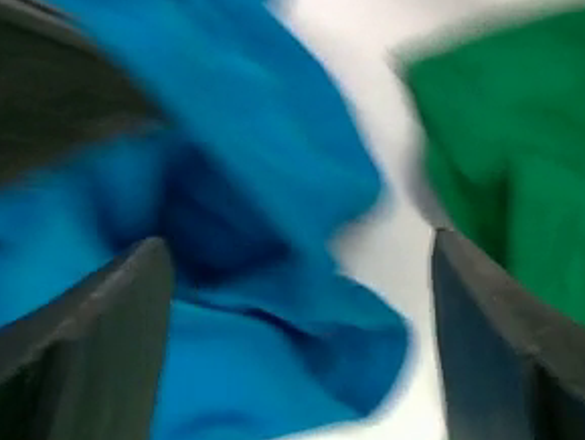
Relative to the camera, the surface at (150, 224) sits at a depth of 37.3 cm.
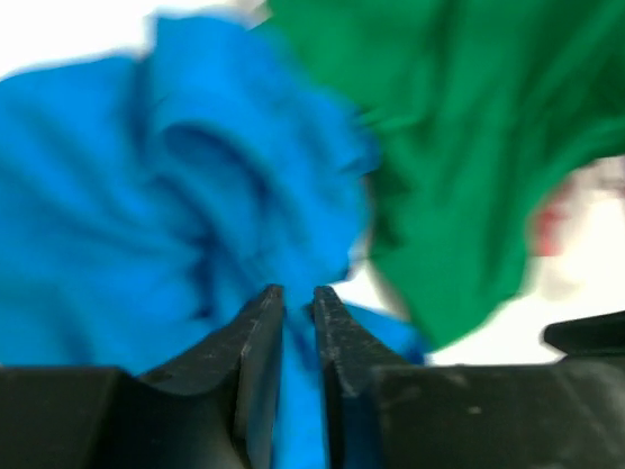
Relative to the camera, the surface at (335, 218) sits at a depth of 26.2 cm.
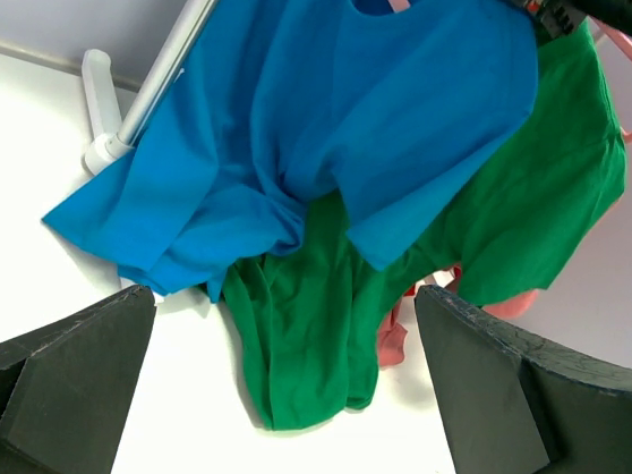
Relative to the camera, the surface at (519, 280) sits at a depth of 48.9 cm.
